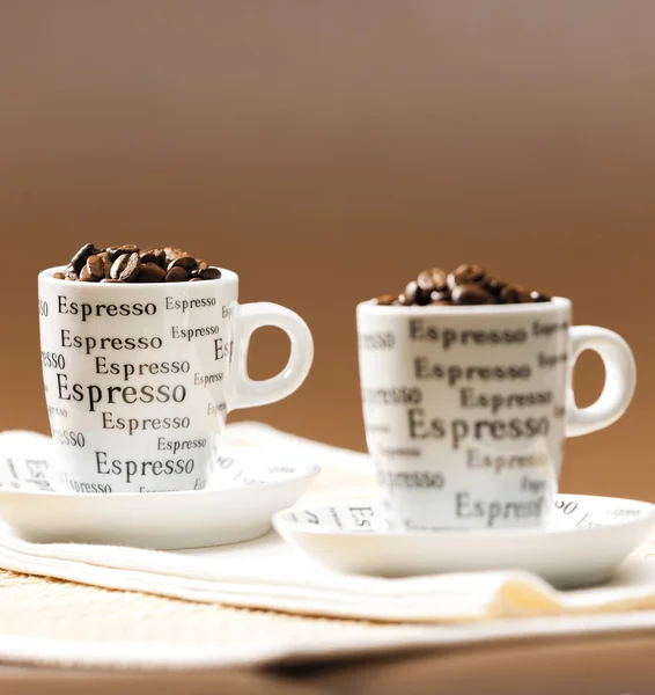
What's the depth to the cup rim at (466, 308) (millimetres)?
Its depth is about 667 millimetres.
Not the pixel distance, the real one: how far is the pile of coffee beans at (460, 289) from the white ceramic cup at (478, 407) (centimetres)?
Just about 3.5 centimetres.
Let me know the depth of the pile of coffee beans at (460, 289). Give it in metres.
The pile of coffee beans at (460, 289) sits about 0.676 metres away.
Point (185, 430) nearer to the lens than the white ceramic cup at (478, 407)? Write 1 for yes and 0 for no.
0
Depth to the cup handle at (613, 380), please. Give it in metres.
I'd estimate 0.709 metres.
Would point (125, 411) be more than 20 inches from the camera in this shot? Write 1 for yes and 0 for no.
1
